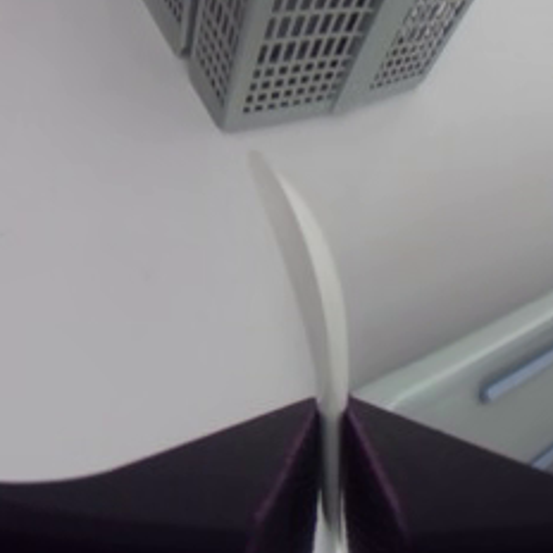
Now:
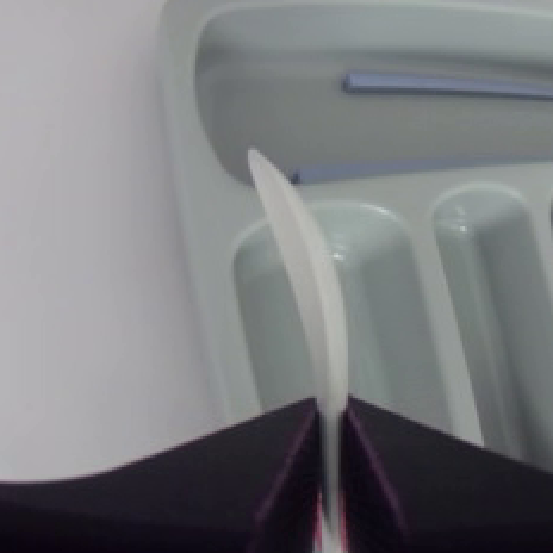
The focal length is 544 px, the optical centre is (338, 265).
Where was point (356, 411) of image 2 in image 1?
on the gripper
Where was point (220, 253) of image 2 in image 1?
out of view
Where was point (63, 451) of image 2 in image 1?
out of view
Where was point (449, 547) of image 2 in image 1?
on the gripper
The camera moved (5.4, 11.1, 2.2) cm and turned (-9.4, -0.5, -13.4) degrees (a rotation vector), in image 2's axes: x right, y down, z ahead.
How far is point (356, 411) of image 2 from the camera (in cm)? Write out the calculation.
Match in image 1: it moves with the camera, so can't triangulate
Estimated depth ≈ 8.8 cm
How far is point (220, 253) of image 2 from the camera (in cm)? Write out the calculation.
Match in image 1: out of view, so can't triangulate
Estimated depth ≈ 15.5 cm
